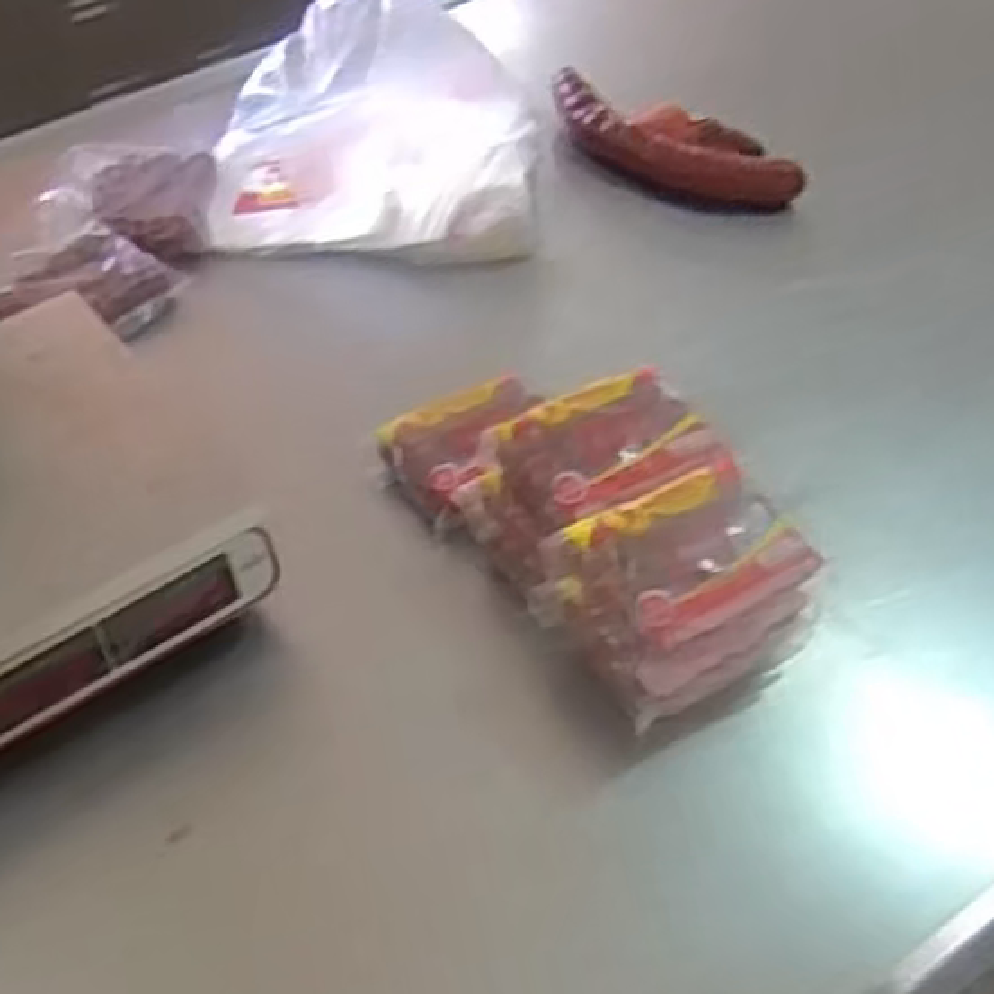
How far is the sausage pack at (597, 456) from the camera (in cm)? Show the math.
Endpoints: (500, 487), (683, 401)
True size: about 13.1 cm
Size in pixels = sqrt((683 - 500)^2 + (487 - 401)^2) = 202 px
Focal length: about 1190 px
Distance from the camera = focal length * true size / size in pixels = 1190 * 13.1 / 202 = 77.2 cm
